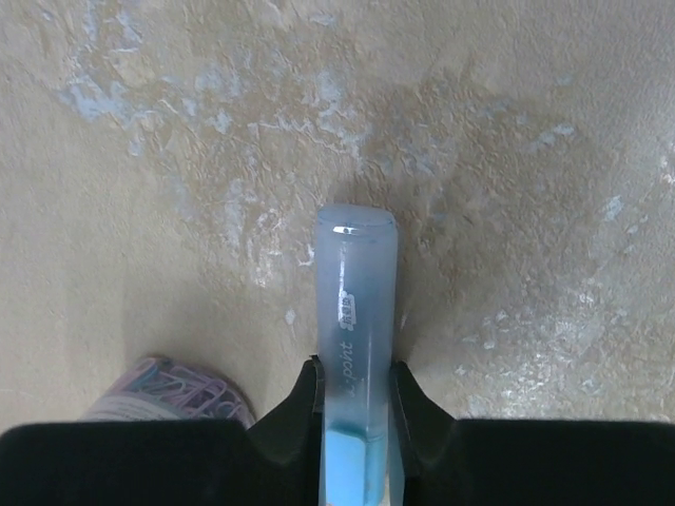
Is it the case that the point at (x=408, y=422) lies farther from the camera than the light blue capped pen at (x=355, y=316)? Format: JSON
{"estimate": false}
In this image, is the point at (x=444, y=290) over 92 millimeters away from the camera? Format: JSON
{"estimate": true}
What is the depth value of the point at (x=570, y=218)? (in millimeters) No need to be exact. Format: JSON
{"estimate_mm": 115}
I need to know: is the point at (x=522, y=412) over 360 millimeters from the camera? Format: JSON
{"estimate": false}
What is the Euclidean distance between the point at (x=354, y=275) and the light blue capped pen at (x=355, y=316)? (in millimeters) No need to be exact. Format: JSON
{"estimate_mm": 12}
